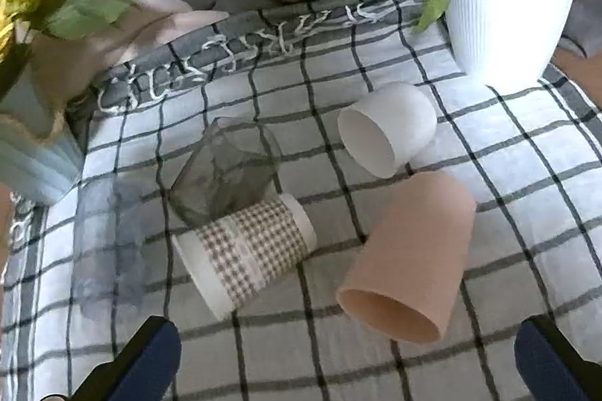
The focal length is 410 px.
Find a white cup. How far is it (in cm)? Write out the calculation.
Location: (388, 134)
Edges: (365, 96), (413, 157)
Span in the image = √((413 − 365)² + (157 − 96)²) = 78 px
Real span ≈ 6.3 cm
Depth = focal length × real span ÷ span in the image = 410 × 6.3 ÷ 78 = 33.1 cm
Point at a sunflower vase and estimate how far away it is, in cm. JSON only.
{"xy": [16, 151], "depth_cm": 32.7}
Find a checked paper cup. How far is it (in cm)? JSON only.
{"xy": [248, 255], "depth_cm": 27.1}
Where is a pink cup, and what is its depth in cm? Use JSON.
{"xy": [411, 257], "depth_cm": 24.1}
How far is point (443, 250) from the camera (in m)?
0.247
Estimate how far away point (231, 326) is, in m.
0.301
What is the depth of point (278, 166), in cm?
38.0
